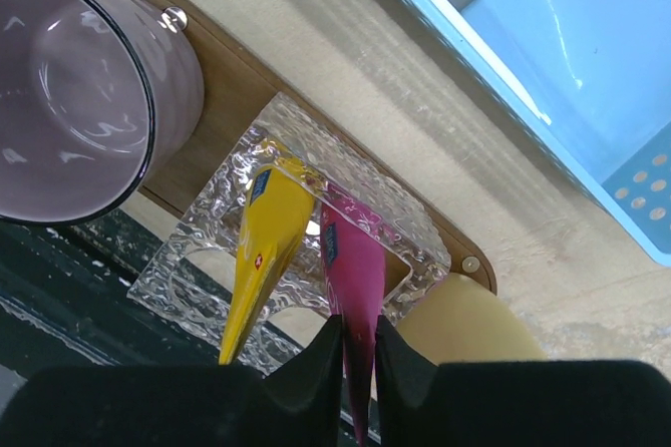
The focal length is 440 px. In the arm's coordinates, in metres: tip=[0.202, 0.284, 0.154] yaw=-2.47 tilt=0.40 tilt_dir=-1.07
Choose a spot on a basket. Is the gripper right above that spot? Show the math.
Basket: at (625, 56)
Going straight down, the gripper lands at: (358, 319)
Offset right in the picture ≈ 0.173 m
Offset up in the picture ≈ 0.085 m
Picture right, in the arm's axes = (cos(yaw), sin(yaw)) = (cos(-2.47), sin(-2.47)) = (-0.783, -0.622)
Picture up, in the arm's axes = (-sin(yaw), cos(yaw)) = (0.622, -0.783)
Move = offset right · picture right + offset up · picture up = 0.173 · (-0.783, -0.622) + 0.085 · (0.622, -0.783) = (-0.083, -0.174) m
New position = tip + move = (0.202, 0.284) + (-0.083, -0.174) = (0.119, 0.110) m
Distance to move = √((-0.083)² + (-0.174)²) = 0.193 m
Lined up (within 0.02 m)? 0.193 ≥ 0.02, so no
